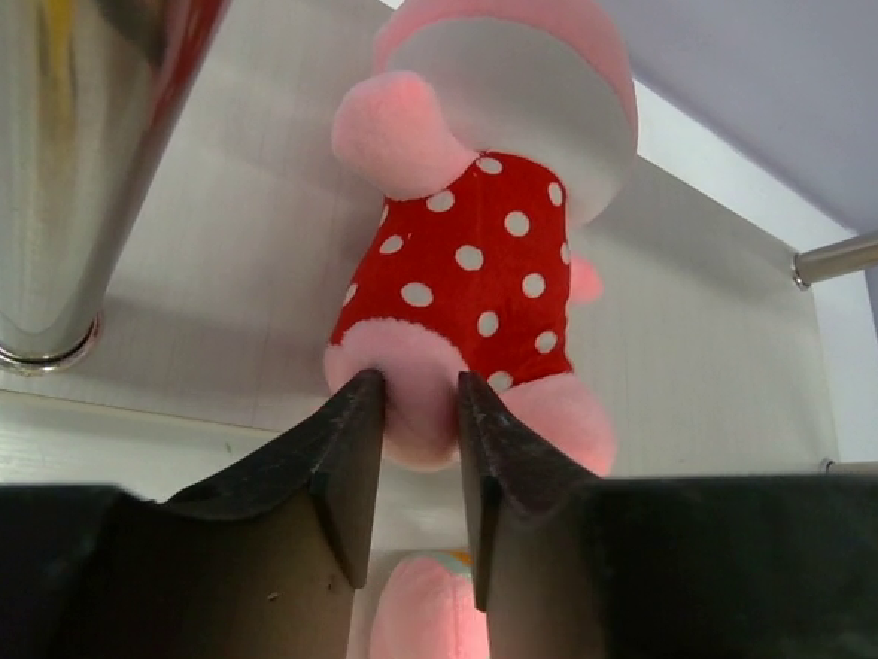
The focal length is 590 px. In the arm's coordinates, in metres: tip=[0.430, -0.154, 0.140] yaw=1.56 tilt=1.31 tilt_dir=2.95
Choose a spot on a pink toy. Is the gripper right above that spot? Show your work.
Pink toy: at (492, 123)
Going straight down, the gripper lands at: (419, 382)
Gap right in the picture ~ 0.014 m
Gap up in the picture ~ 0.077 m
Picture right, in the arm's axes = (cos(yaw), sin(yaw)) = (cos(1.56), sin(1.56)) = (0.011, 1.000)
Picture up, in the arm's axes = (-sin(yaw), cos(yaw)) = (-1.000, 0.011)
Move = gap right * picture right + gap up * picture up = 0.014 * (0.011, 1.000) + 0.077 * (-1.000, 0.011) = (-0.077, 0.015) m
Target = tip + move = (0.430, -0.154) + (-0.077, 0.015) = (0.353, -0.139) m
Distance to move = sqrt((-0.077)**2 + 0.015**2) = 0.078 m
Lined up (within 0.02 m)? 0.078 >= 0.02, so no
